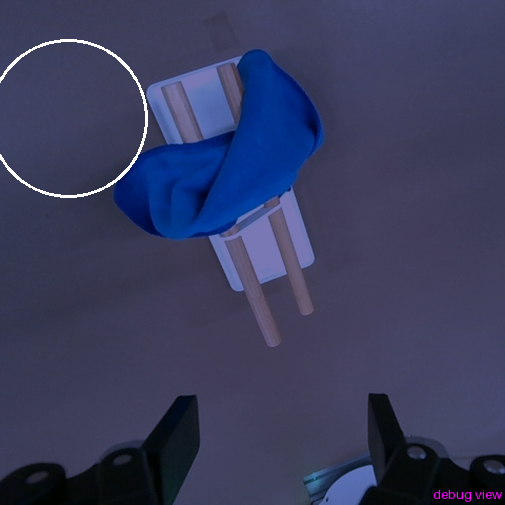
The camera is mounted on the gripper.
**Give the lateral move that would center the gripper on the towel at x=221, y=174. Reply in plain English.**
For the towel at x=221, y=174: 0.049 meters left.

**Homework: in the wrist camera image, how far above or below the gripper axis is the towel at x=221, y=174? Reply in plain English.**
Moving 0.108 meters up aligns it.

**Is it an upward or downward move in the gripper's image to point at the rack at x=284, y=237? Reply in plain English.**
Shift up, then it points at the rack at x=284, y=237.

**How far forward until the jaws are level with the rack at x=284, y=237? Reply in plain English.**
About 0.214 meters, forward only.

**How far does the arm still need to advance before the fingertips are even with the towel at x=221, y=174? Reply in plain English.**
Something like 0.119 meters.

